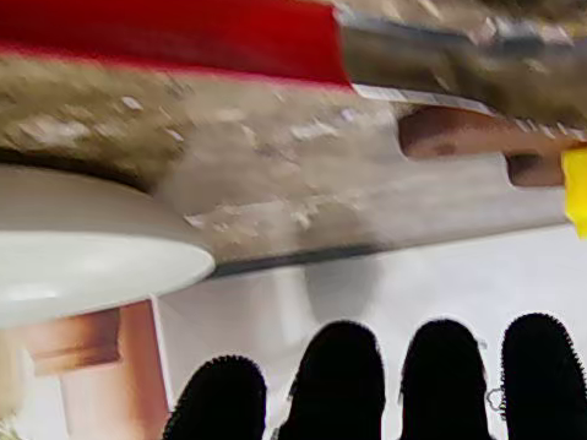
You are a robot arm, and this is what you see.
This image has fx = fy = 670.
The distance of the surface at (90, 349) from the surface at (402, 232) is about 30.8 centimetres.
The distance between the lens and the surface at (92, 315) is 67.4 centimetres.
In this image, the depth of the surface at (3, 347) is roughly 66.1 centimetres.
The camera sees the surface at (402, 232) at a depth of 57.6 centimetres.
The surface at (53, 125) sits 24.7 centimetres from the camera.
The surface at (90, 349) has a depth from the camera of 66.6 centimetres.
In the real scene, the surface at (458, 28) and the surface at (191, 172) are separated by 15.3 centimetres, point to point.
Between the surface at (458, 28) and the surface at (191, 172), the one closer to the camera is the surface at (458, 28).
